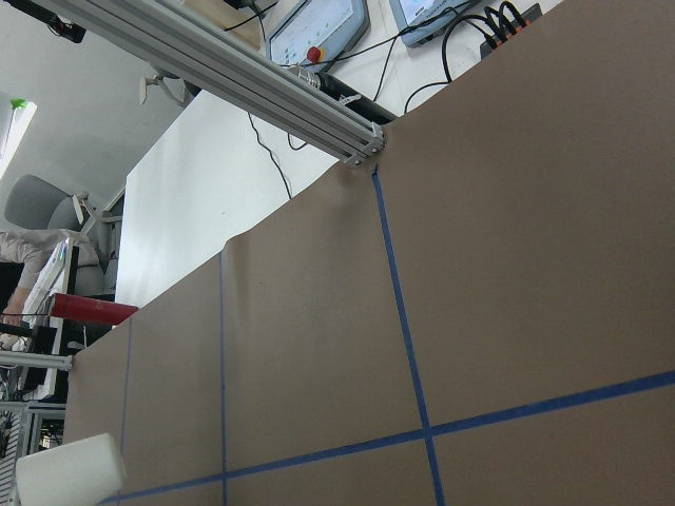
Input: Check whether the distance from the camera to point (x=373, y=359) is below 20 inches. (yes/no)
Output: No.
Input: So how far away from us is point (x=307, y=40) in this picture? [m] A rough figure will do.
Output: 1.04 metres.
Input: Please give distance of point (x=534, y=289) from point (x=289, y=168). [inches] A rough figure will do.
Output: 26 inches.
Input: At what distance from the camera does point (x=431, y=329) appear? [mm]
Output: 552 millimetres.
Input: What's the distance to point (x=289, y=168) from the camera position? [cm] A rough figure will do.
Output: 103 centimetres.
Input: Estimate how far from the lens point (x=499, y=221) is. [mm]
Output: 522 millimetres.
